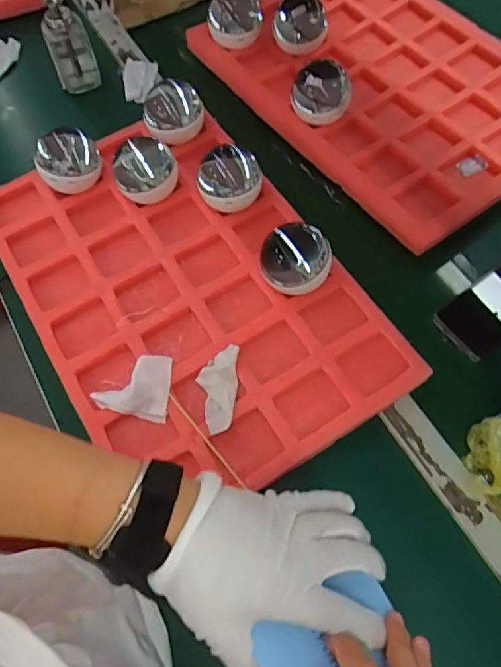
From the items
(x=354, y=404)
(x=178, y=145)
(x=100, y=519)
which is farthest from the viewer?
(x=178, y=145)

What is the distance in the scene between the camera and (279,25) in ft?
2.40

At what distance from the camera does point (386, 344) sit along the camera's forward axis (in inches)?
21.29

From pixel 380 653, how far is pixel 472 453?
0.24 meters

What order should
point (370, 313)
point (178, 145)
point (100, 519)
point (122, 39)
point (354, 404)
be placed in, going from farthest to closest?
1. point (122, 39)
2. point (178, 145)
3. point (370, 313)
4. point (354, 404)
5. point (100, 519)

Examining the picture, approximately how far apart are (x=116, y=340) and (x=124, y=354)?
18mm

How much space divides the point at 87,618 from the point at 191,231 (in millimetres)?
426

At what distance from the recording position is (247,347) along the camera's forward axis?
54.0 centimetres

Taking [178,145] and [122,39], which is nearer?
[178,145]

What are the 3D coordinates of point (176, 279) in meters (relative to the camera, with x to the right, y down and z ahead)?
(-0.087, -0.063, 0.584)

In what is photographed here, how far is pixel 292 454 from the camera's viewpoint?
0.48 m

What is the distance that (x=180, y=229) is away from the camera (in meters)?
0.63

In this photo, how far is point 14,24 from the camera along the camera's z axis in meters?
0.81

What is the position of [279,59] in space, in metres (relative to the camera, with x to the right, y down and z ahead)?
(0.044, -0.414, 0.759)

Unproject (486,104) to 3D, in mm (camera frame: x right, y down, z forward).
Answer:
(318, -309, 677)

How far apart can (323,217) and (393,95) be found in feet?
0.64

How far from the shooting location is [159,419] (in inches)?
20.35

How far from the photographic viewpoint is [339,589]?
32.6 centimetres

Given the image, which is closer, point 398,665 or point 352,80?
point 398,665

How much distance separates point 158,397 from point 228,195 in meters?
0.25

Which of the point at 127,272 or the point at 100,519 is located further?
the point at 127,272

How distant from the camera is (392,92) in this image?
0.70 meters

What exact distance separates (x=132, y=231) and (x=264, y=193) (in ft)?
0.56
